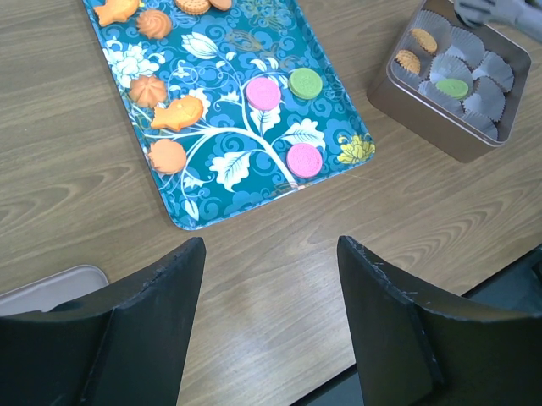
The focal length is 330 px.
Is the pixel column number of the green cookie lower than that of the image's centre column?
no
Sideways bump of the green cookie with the gripper: leading edge is left or right, camera view?
right
